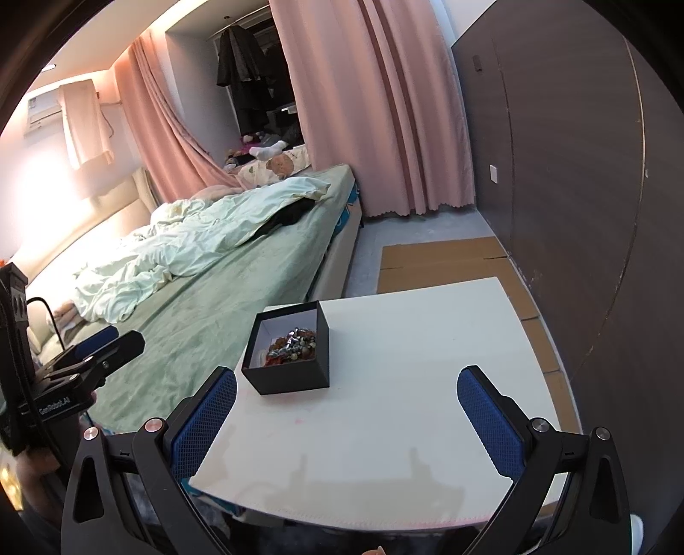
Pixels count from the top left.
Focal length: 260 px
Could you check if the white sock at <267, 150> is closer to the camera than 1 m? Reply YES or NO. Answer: NO
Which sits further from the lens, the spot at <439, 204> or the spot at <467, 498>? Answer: spot at <439, 204>
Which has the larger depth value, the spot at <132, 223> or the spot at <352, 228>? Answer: spot at <132, 223>
